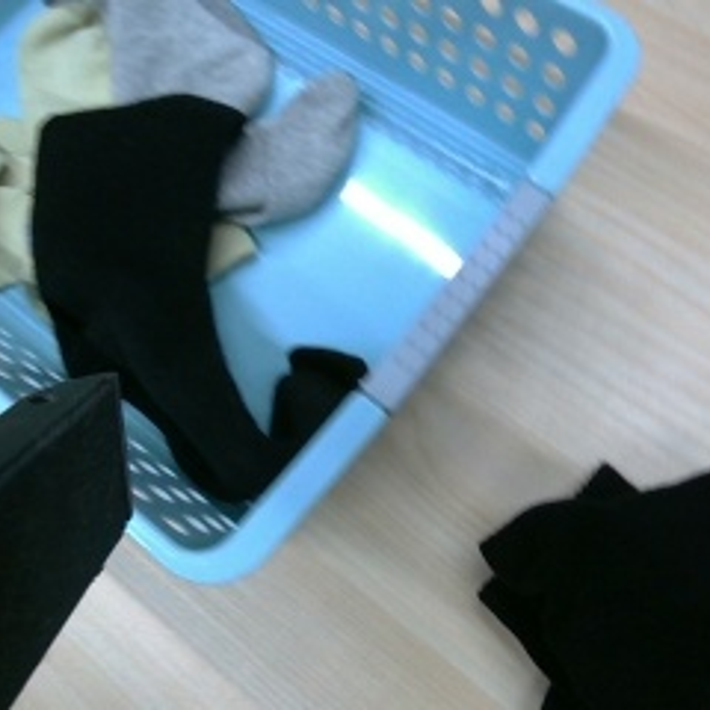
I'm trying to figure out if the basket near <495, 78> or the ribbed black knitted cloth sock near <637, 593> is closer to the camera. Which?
Should be the ribbed black knitted cloth sock.
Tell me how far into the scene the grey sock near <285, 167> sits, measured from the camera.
About 26.8 cm from the camera.
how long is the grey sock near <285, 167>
7.6 cm or so.
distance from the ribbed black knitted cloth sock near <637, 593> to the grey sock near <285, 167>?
About 20.9 cm.
